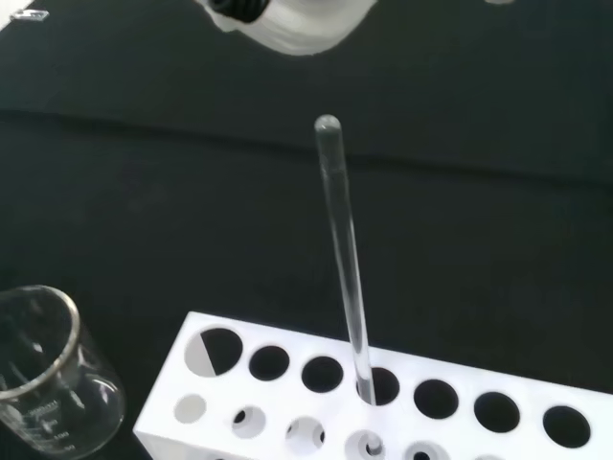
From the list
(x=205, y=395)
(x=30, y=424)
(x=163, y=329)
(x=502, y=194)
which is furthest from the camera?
(x=502, y=194)

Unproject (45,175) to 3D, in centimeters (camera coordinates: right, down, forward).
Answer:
(-24.0, -5.0, 53.8)

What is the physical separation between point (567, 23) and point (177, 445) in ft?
1.971

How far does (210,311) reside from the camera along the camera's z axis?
16.93 inches

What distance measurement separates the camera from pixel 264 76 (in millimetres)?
621

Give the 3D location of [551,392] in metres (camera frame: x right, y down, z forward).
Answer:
(0.116, 0.077, 0.282)

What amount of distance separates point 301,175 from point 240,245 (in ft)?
0.299

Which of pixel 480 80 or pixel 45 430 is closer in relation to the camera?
pixel 45 430

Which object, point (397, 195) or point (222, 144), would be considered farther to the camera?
point (222, 144)

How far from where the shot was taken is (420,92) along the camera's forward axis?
585 millimetres

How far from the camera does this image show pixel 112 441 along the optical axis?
0.371m

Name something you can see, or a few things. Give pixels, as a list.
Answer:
- glass rod (344, 249)

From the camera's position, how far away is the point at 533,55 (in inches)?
24.10

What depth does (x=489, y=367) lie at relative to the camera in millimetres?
387

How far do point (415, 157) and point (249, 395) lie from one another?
301mm

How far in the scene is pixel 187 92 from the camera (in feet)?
2.002

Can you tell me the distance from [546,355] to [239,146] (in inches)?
12.49

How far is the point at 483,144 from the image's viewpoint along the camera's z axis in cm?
52.8
